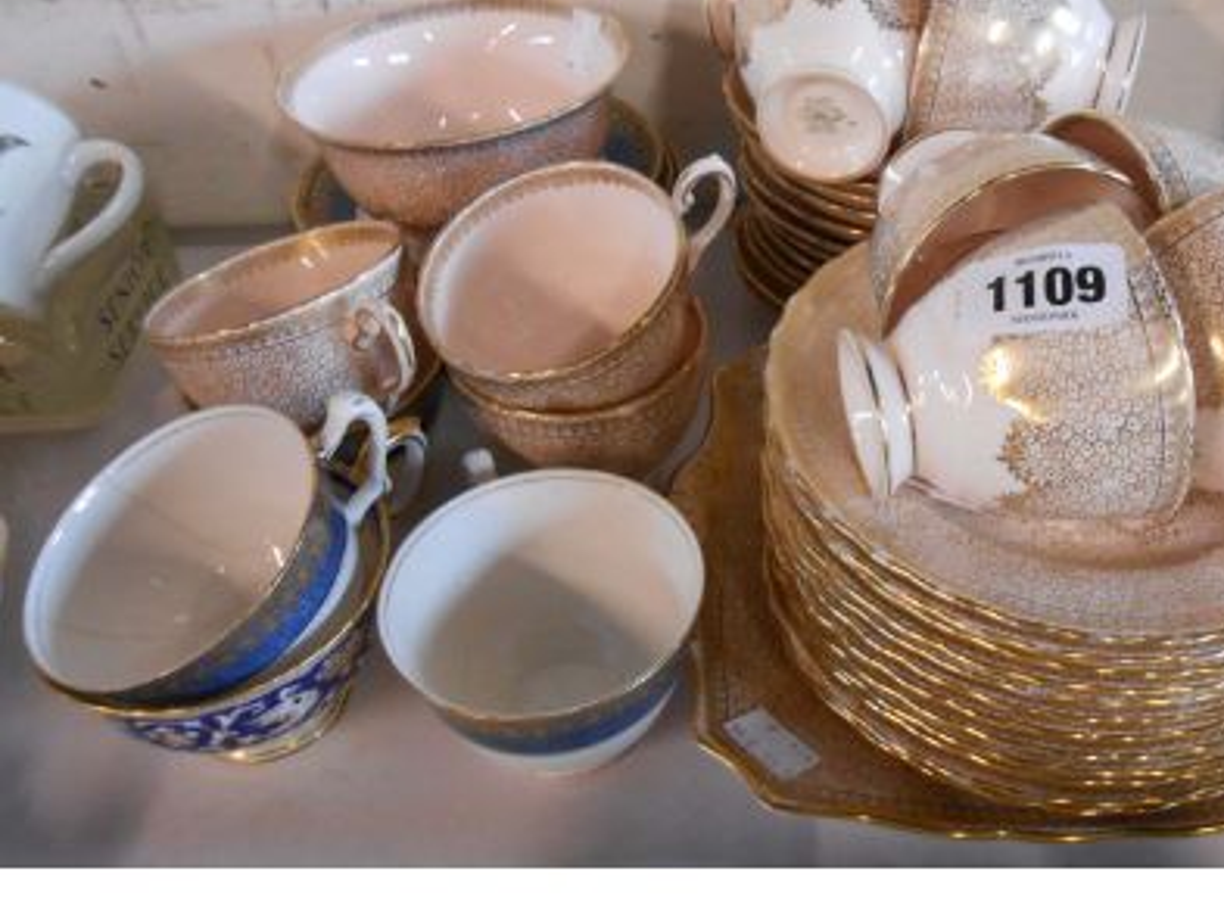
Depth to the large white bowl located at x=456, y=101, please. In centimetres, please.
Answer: 62.0 centimetres
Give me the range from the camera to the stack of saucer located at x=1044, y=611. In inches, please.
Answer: 15.8 inches
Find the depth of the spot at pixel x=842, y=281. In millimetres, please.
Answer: 483 millimetres
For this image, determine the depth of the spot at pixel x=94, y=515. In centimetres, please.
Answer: 49.3 centimetres
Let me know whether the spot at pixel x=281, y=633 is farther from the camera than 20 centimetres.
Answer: yes
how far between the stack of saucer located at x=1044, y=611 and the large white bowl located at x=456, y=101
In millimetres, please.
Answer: 311 millimetres
